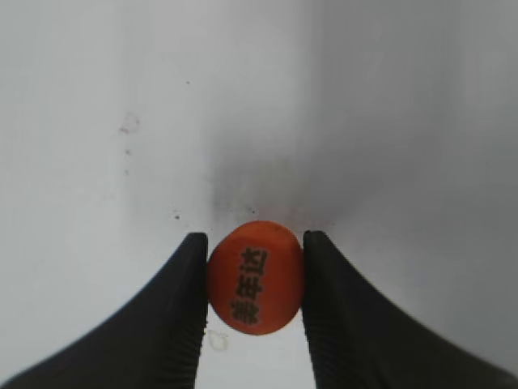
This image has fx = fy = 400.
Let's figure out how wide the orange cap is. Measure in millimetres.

26

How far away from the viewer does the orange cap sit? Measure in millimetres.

104

